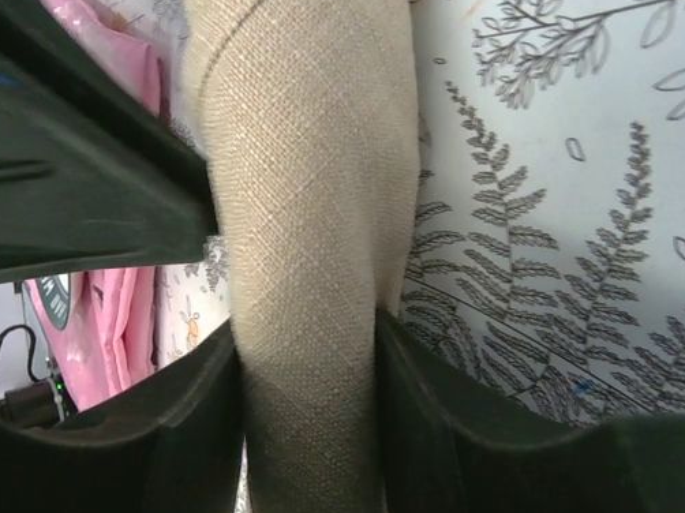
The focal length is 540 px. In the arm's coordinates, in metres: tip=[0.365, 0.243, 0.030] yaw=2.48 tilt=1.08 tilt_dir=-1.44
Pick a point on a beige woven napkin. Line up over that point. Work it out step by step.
Beige woven napkin: pixel (300, 62)
Going straight down, the gripper lands at: (364, 309)
Gap right in the picture ~ 0.027 m, after correcting for the viewing angle (in raw pixels, the point is left of the landing spot)
Gap up in the picture ~ 0.064 m
Picture right, in the arm's axes = (cos(yaw), sin(yaw)) = (cos(2.48), sin(2.48)) = (-0.789, 0.614)
Picture up, in the arm's axes = (-sin(yaw), cos(yaw)) = (-0.614, -0.789)
Move = gap right * picture right + gap up * picture up = 0.027 * (-0.789, 0.614) + 0.064 * (-0.614, -0.789) = (-0.061, -0.034) m
Target = tip + move = (0.365, 0.243) + (-0.061, -0.034) = (0.304, 0.209) m
Distance to move = sqrt((-0.061)**2 + (-0.034)**2) = 0.070 m
Lined up already (within 0.02 m)? 0.070 >= 0.02, so no
